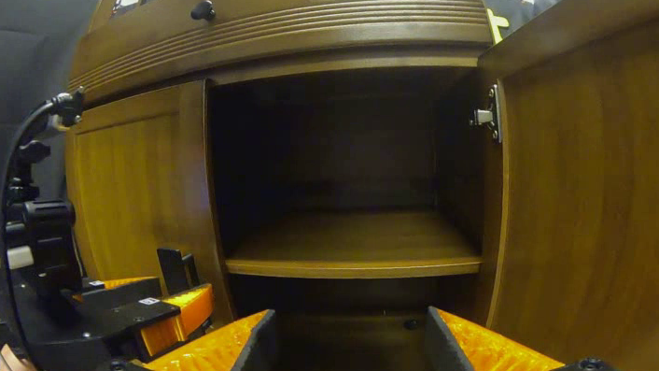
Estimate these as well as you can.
nearest pick (the point at <215, 152>, the point at <493, 5>): The point at <215, 152>.
further back: the point at <278, 190> or the point at <535, 317>: The point at <278, 190>.
the point at <549, 171>-the point at <150, 78> closer to camera: The point at <549, 171>.
the point at <473, 312> z distance from camera: 11 inches.
distance the point at <535, 317> to the point at <493, 5>: 48 inches.
